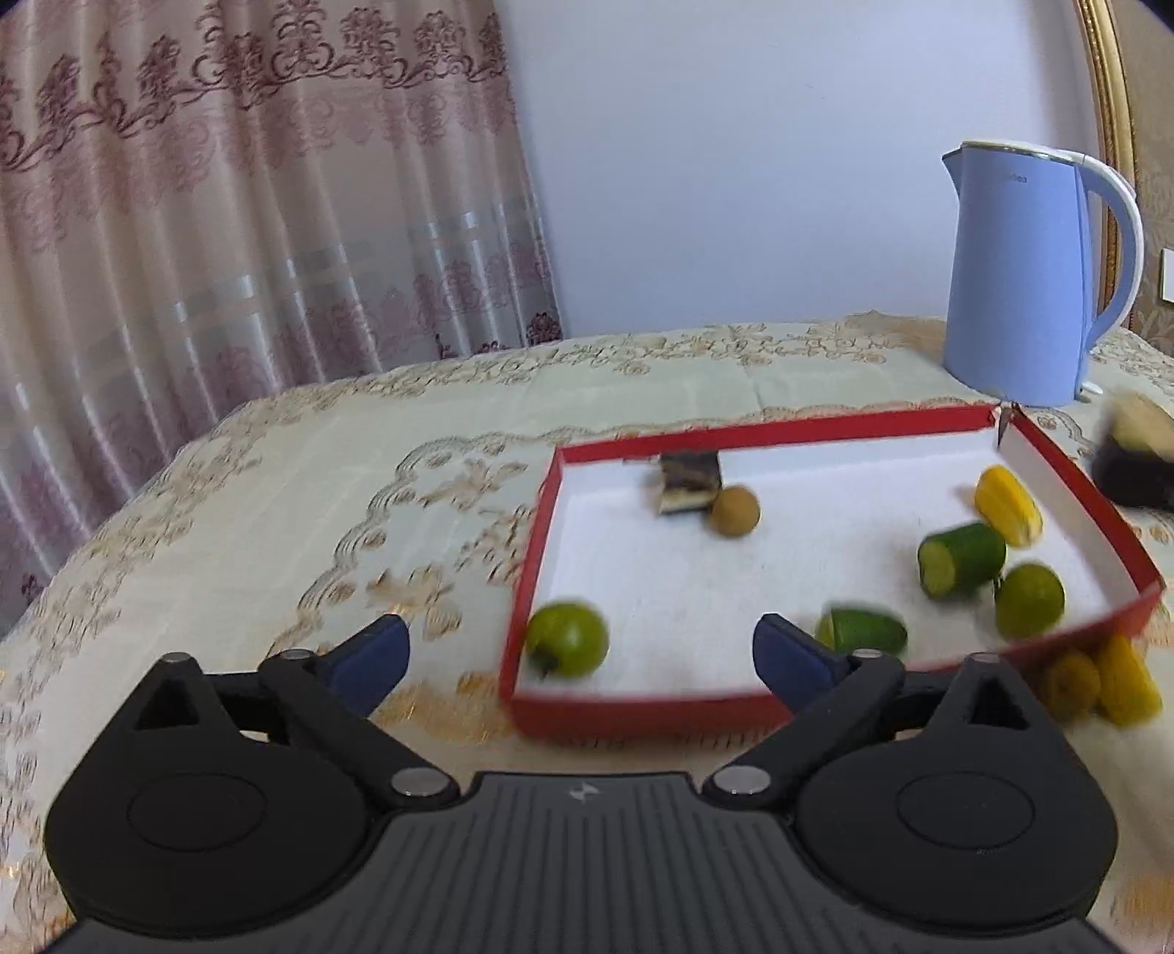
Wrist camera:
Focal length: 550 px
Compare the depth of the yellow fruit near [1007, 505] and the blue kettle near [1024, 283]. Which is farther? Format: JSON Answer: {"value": "blue kettle"}
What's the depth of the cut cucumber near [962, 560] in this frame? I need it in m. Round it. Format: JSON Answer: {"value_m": 0.20}
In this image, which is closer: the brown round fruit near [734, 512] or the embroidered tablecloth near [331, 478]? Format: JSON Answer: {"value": "brown round fruit"}
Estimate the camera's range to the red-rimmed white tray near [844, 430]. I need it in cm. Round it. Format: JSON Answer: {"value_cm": 32}
